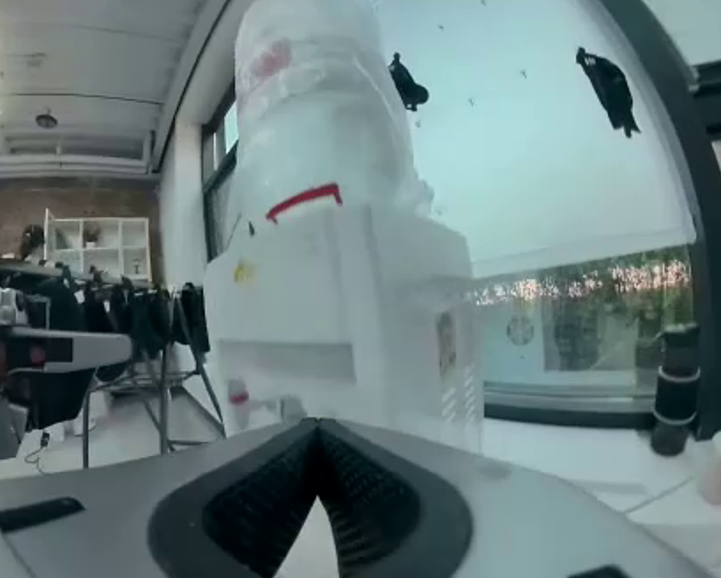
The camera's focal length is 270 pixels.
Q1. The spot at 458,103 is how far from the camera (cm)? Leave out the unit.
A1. 72.7

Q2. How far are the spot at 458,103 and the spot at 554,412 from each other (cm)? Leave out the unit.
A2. 91.1

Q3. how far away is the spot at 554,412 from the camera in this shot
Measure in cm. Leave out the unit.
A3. 59.9

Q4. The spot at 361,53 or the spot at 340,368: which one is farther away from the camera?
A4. spot at 361,53

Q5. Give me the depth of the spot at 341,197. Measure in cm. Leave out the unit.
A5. 29.0

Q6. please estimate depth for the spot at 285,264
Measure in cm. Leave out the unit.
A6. 22.3

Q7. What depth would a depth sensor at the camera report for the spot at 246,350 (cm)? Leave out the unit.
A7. 28.2

